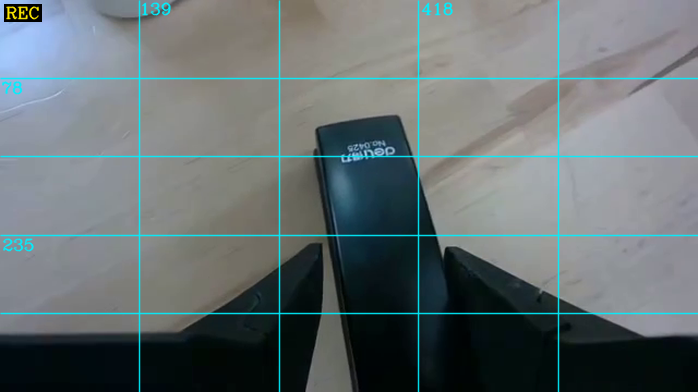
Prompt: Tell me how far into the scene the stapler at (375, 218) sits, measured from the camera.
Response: approx. 4.0 in

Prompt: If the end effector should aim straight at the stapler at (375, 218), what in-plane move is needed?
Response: left by 0.1 in, up by 0.6 in

